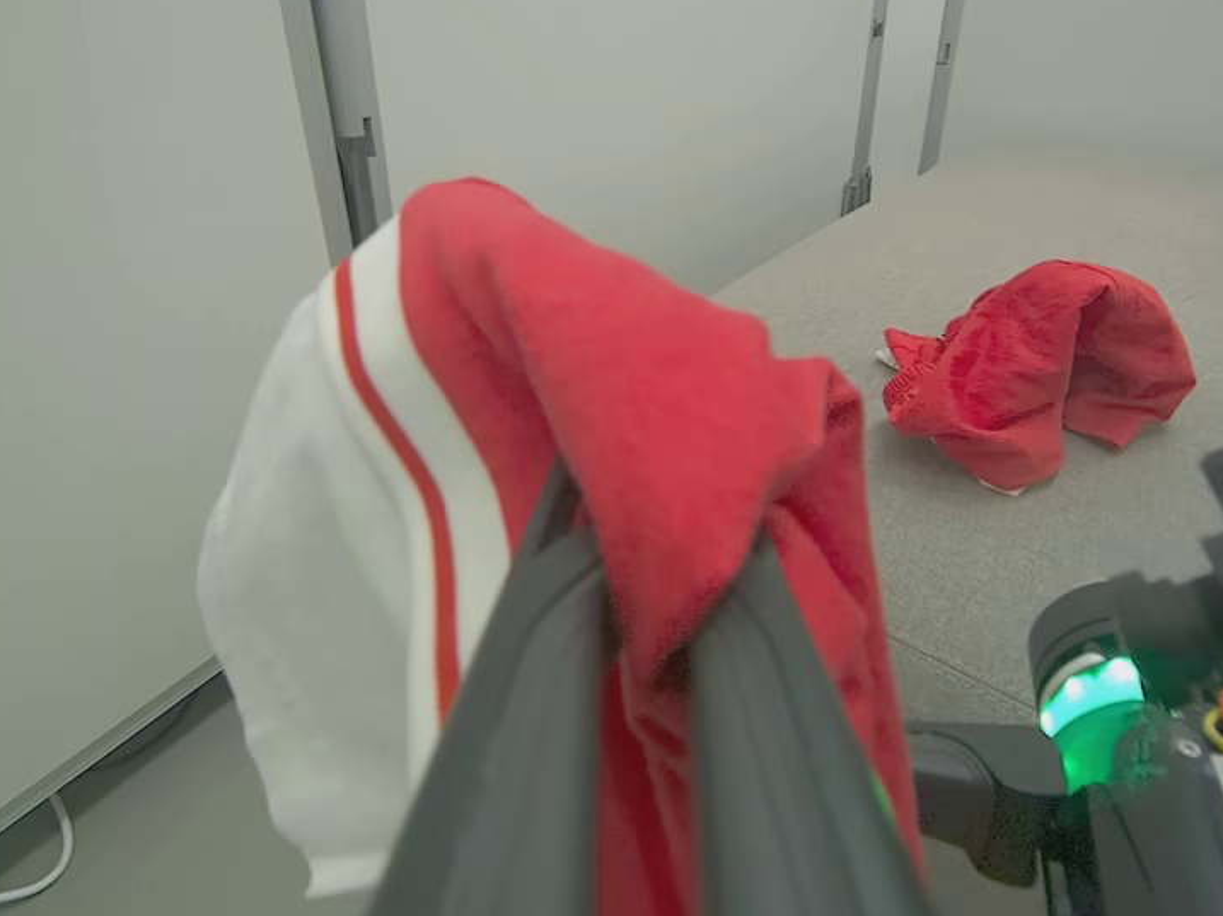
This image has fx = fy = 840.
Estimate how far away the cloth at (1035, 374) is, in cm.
48.3
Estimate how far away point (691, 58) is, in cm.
108.0
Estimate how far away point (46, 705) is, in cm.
62.0
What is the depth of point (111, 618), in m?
0.648
